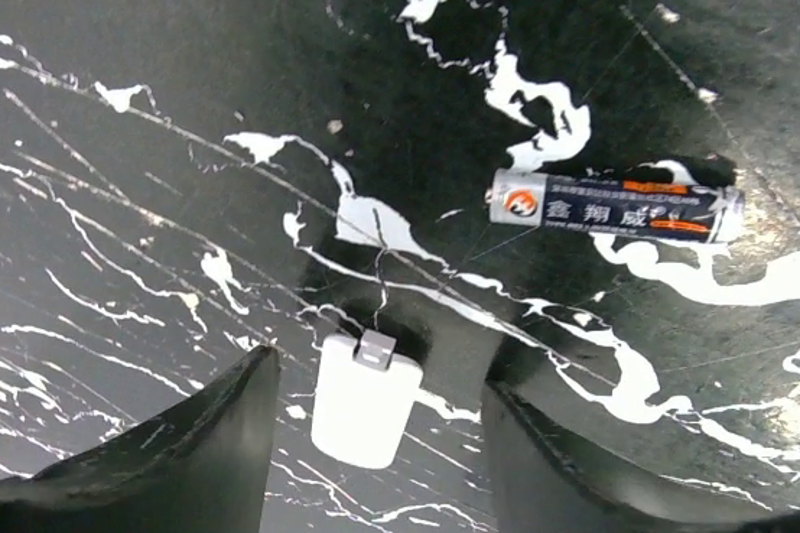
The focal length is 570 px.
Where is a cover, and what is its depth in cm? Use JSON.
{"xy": [367, 400], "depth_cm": 15.8}
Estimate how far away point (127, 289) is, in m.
0.168
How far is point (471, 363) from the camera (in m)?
0.146
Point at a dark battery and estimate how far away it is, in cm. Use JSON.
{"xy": [617, 207], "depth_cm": 9.8}
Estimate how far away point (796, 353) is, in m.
0.116
